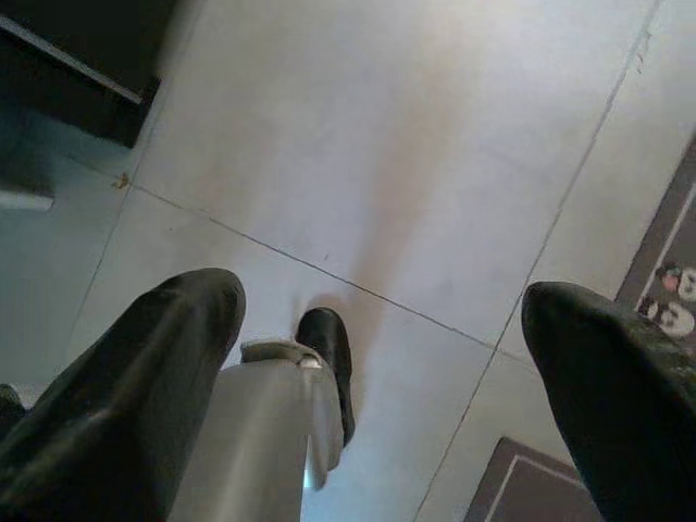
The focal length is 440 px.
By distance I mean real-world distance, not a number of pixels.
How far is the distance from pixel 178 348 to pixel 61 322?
750 mm

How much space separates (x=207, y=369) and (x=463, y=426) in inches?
24.58

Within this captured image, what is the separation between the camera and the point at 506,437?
630mm

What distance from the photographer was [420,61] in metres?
0.628

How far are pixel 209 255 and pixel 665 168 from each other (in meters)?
0.654

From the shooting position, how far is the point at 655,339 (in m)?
0.067

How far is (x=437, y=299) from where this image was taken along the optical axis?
626mm

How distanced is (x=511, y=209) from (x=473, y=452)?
0.355 meters

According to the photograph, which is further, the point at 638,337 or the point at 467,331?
the point at 467,331

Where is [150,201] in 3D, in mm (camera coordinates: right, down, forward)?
(-292, -80, 649)

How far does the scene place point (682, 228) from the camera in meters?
0.624

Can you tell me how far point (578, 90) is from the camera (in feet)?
2.066

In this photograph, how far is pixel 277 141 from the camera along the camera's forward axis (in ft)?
2.125

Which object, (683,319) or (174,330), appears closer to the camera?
(174,330)

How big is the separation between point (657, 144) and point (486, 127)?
0.760ft

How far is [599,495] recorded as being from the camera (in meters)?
0.076

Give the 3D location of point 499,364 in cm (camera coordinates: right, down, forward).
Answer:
(21.5, 15.4, 62.4)

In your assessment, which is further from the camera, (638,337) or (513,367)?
(513,367)

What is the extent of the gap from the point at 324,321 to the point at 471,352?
0.700ft

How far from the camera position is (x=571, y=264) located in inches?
24.54

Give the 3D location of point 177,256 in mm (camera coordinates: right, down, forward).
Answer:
(-252, 0, 651)
